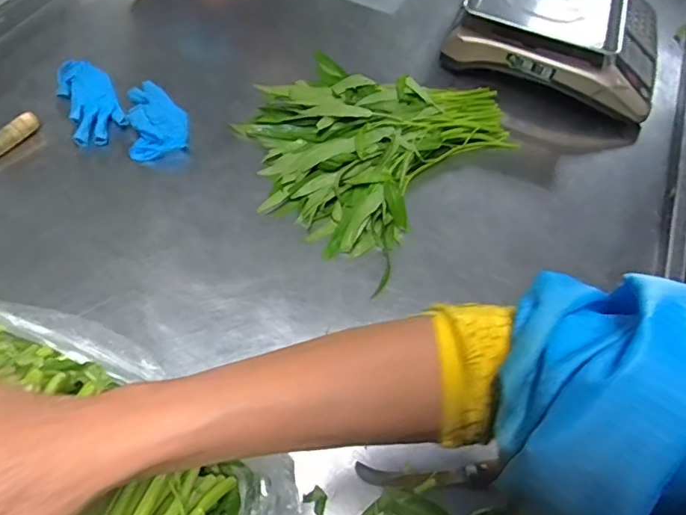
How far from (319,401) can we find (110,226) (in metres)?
0.536

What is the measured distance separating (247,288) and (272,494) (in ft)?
0.898

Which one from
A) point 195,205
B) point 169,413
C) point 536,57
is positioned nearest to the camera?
point 169,413

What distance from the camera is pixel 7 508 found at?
0.238 m

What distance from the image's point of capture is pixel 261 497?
0.445 metres

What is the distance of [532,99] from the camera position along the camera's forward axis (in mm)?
893

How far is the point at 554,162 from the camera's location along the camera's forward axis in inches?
32.95

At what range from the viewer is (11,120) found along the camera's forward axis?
2.420ft

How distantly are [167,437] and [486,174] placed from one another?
65.3cm

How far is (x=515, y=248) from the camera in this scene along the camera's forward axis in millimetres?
737

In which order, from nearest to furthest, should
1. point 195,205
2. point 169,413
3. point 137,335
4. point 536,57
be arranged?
point 169,413 → point 137,335 → point 195,205 → point 536,57

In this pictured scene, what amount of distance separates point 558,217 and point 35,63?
856 mm

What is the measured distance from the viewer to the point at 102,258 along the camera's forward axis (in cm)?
68.8

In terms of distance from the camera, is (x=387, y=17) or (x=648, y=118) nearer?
(x=648, y=118)

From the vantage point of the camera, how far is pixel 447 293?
699 millimetres

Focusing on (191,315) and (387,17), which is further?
(387,17)

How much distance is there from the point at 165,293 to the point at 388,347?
0.441 metres

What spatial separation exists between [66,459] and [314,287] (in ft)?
1.457

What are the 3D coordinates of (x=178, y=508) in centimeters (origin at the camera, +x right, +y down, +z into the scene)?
(-10.2, 15.5, 34.9)

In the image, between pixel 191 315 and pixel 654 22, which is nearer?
pixel 191 315

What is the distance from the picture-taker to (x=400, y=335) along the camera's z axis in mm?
297

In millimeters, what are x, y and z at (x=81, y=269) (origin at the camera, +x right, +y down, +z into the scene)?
(-327, 14, 678)

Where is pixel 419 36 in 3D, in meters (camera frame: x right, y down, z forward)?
(0.141, -0.406, 0.976)
